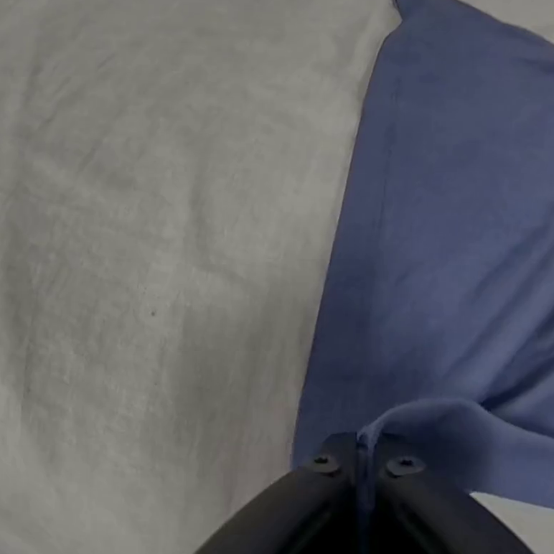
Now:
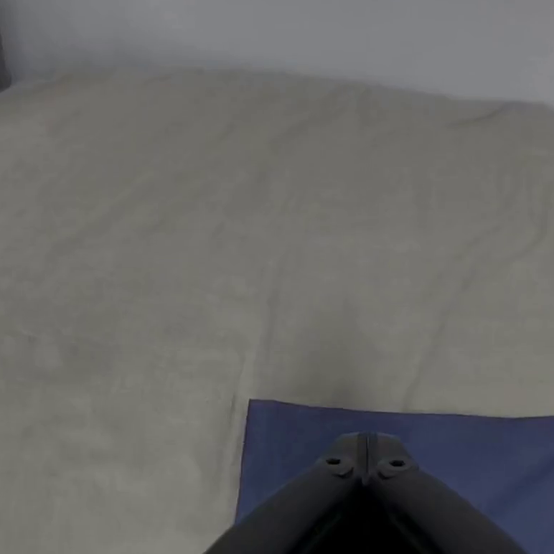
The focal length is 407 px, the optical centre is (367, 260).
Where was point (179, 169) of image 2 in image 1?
out of view
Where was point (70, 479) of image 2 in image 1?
[209, 41]
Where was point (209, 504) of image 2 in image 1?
[347, 65]
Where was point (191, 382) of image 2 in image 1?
[331, 9]
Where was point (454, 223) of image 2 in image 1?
[532, 7]
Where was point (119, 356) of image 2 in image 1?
out of view
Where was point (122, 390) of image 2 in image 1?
[267, 4]
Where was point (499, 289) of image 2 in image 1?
out of view
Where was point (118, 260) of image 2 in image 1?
out of view
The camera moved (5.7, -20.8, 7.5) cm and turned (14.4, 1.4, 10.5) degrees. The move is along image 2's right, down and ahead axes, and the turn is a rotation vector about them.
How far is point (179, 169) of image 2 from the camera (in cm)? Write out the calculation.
Same point in image 1: out of view, so can't triangulate
Estimated depth ≈ 47.5 cm
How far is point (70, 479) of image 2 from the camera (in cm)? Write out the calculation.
Same point in image 1: (209, 41)
Lens distortion: too large to triangulate
Estimated depth ≈ 19.3 cm
